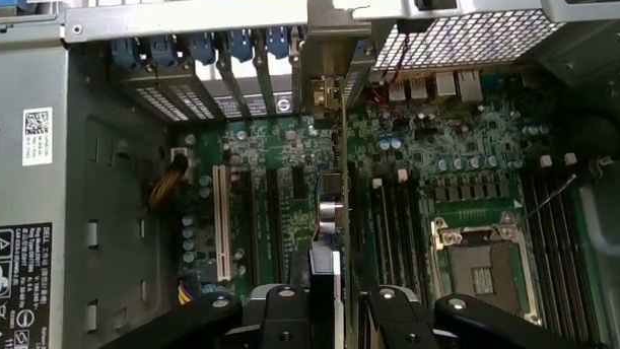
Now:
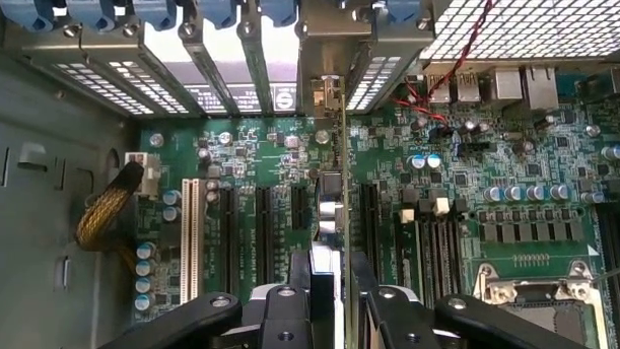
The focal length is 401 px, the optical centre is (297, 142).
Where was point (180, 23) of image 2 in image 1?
[217, 60]
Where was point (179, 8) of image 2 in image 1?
[216, 51]
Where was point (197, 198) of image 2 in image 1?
[224, 179]
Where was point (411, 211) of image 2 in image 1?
[379, 179]
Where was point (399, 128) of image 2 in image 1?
[370, 121]
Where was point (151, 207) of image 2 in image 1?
[190, 189]
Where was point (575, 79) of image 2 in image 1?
[498, 78]
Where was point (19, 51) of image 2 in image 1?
[119, 82]
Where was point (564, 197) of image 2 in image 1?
[494, 165]
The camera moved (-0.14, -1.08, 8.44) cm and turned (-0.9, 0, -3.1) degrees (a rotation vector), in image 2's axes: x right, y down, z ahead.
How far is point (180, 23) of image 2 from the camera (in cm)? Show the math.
In image 1: (217, 60)
Lens distortion: small
Corrected for the turn = (217, 60) rotated by (0.9, 0, 3.1) degrees = (221, 49)
Parallax in x = 221 − 180 = 41 px
Pixels from centre = 221 − 297 = -76 px
Depth = (focal length × move right − pixels from centre × move ahead) / parallax = (401 × (-0.14) − (-76) × 8.44) / 41 = (-56.14 − (-641.44)) / 41 = 585.3 / 41 = 14.3 cm
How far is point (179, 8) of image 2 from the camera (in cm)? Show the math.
In image 1: (216, 51)
Lens distortion: small
Corrected for the turn = (216, 51) rotated by (0.9, 0, 3.1) degrees = (221, 40)
Parallax in x = 221 − 179 = 42 px
Pixels from centre = 221 − 297 = -76 px
Depth = (focal length × move right − pixels from centre × move ahead) / parallax = (401 × (-0.14) − (-76) × 8.44) / 42 = (-56.14 − (-641.44)) / 42 = 585.3 / 42 = 13.9 cm
